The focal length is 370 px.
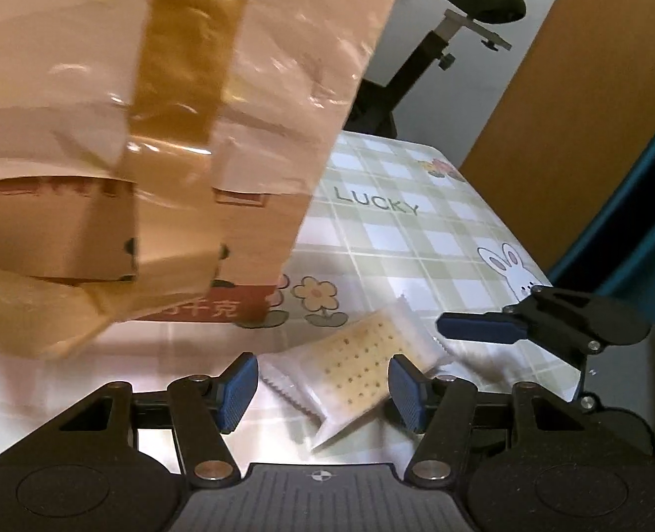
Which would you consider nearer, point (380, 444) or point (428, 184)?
point (380, 444)

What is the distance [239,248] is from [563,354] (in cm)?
18.1

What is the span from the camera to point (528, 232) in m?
0.647

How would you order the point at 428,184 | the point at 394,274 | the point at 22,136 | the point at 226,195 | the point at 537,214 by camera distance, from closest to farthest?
the point at 22,136 → the point at 226,195 → the point at 394,274 → the point at 428,184 → the point at 537,214

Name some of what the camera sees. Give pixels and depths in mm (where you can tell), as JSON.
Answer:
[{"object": "wooden panel", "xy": [577, 88], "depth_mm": 495}, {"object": "clear-wrapped cracker packet", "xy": [354, 365]}, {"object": "taped cardboard box", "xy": [131, 128], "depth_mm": 87}]

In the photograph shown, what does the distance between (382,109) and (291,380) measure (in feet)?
3.434

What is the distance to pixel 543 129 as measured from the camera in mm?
570

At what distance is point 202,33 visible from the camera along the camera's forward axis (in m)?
0.076

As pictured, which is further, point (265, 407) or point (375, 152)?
point (375, 152)

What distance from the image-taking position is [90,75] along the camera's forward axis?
72mm

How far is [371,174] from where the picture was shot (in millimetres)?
369

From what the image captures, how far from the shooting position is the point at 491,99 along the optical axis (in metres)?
1.044

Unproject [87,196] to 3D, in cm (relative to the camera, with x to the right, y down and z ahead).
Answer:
(-7.7, -2.3, 10.0)

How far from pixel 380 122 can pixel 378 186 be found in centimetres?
81.0

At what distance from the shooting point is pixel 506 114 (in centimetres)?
61.9

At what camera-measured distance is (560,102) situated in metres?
0.528

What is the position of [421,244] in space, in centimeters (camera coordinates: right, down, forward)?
(7.9, -1.8, 30.6)

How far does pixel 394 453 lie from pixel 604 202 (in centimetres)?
62.0
